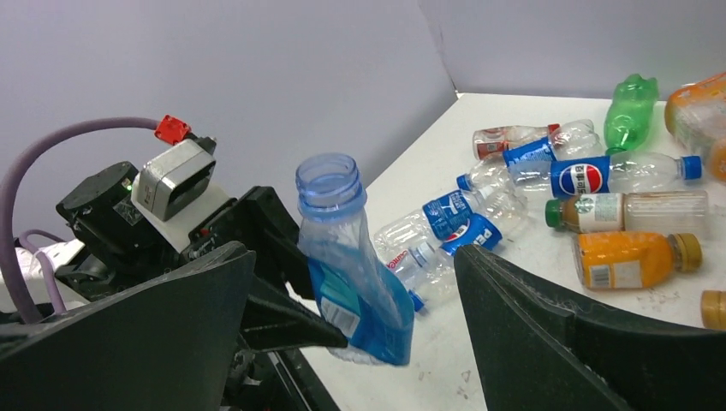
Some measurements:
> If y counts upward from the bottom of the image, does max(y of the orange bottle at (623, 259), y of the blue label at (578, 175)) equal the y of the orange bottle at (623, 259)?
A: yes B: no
B
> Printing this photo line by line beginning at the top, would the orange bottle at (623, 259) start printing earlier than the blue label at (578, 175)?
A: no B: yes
A
